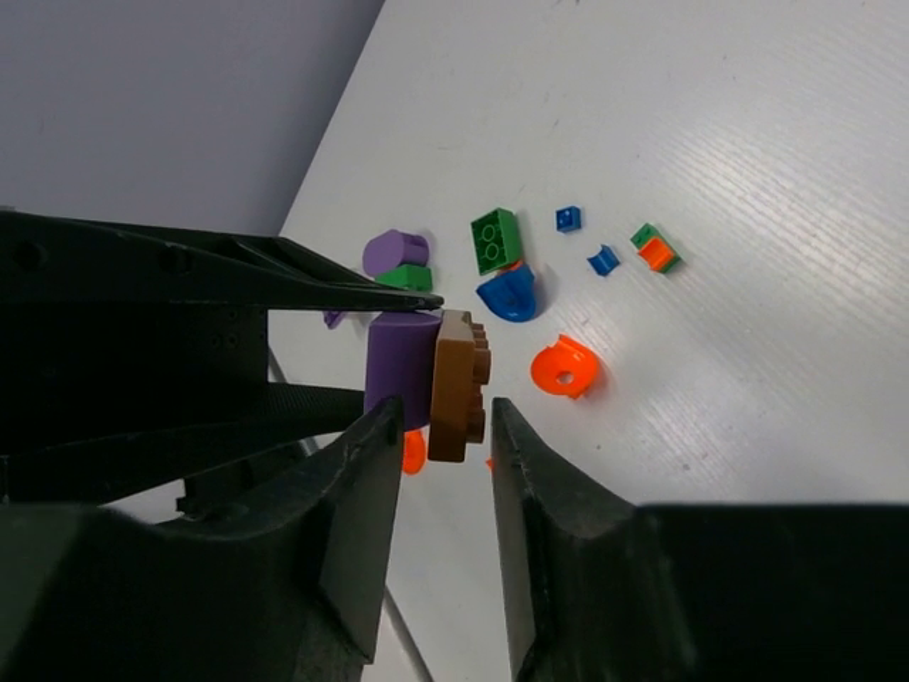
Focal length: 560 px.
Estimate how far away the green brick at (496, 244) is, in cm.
47.0
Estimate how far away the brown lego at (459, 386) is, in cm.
14.6
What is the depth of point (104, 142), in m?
0.592
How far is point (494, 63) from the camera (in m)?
0.482
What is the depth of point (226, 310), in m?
0.202
